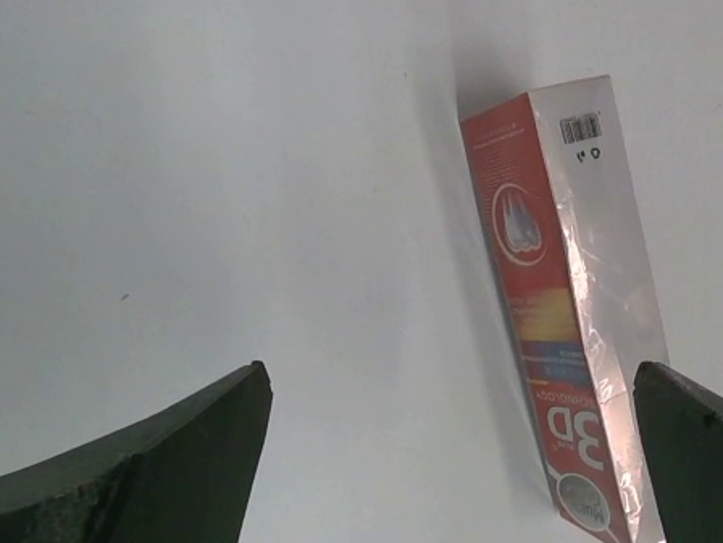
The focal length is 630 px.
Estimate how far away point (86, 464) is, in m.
0.088
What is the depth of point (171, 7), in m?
0.221
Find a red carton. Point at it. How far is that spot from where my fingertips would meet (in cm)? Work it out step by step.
Where the fingertips would meet: pixel (449, 379), depth ≈ 14.9 cm
Red carton: pixel (546, 157), depth ≈ 23.3 cm
Ahead = object depth − fingertip depth = 23.3 − 14.9 = 8.4 cm
Right of the fingertips ≈ 3.5 cm
Down from the fingertips ≈ -7.2 cm
Distance = √(ahead² + right² + down²) = √(8.4² + 3.5² + (-7.2)²) = 11.6 cm
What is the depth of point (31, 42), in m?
0.203
